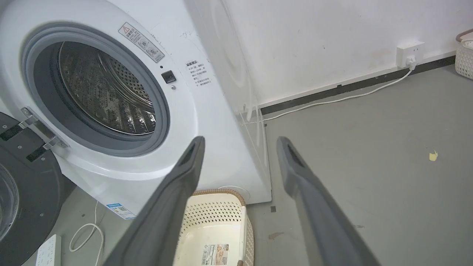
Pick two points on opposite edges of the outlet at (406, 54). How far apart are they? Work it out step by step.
Actual size ≈ 10.8 cm
Opposite edges: (396, 54), (423, 54)
Size in the image = 423 − 396 = 27 px
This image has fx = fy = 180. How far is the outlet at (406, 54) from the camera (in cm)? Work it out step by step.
Distance from the camera = focal length × actual size ÷ size in the image = 180 × 10.8 ÷ 27 = 72.0 cm
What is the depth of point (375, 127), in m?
0.667
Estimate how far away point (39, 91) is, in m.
0.403
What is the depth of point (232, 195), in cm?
49.4
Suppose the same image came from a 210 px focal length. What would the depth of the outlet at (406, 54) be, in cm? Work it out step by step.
Distance from the camera = focal length × actual size ÷ size in the image = 210 × 10.8 ÷ 27 = 84.0 cm
